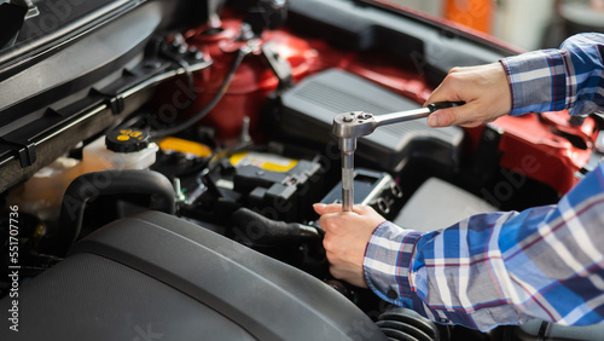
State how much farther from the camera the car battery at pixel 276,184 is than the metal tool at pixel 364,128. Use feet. The car battery at pixel 276,184 sits 0.6 ft further back.
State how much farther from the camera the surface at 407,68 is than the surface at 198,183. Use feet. The surface at 407,68 sits 0.9 ft further back.
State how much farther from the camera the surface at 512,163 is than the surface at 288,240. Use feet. The surface at 512,163 sits 0.9 ft further back.
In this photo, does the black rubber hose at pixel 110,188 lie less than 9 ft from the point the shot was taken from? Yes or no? yes
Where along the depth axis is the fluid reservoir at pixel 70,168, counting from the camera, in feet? Depth: 4.7 ft.
